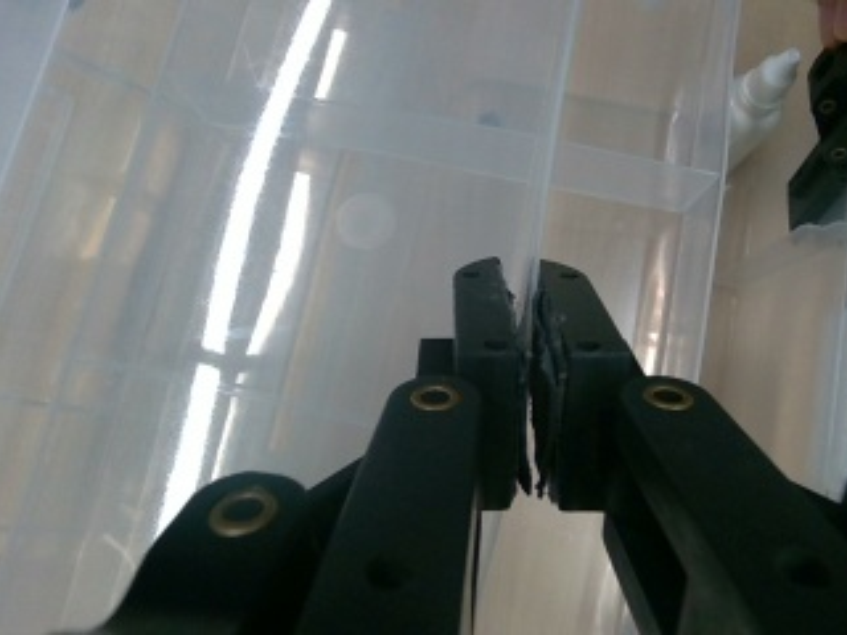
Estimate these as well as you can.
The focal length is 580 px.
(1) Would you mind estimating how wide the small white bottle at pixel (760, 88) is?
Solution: about 0.023 m
